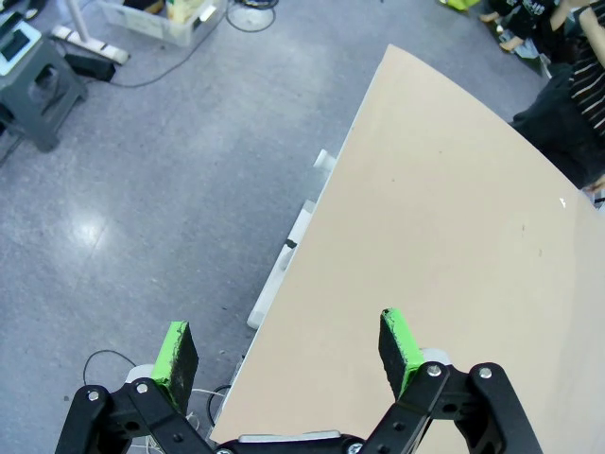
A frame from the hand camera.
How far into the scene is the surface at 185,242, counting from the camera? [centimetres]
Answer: I'd say 129.9 cm.
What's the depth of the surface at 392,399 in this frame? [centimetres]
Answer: About 38.4 cm.
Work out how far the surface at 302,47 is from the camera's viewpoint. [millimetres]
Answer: The depth is 1564 mm.
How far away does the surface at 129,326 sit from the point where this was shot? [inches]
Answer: That's 47.3 in.
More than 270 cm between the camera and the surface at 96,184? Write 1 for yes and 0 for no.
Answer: 0
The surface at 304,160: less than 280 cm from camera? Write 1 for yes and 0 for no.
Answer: 1
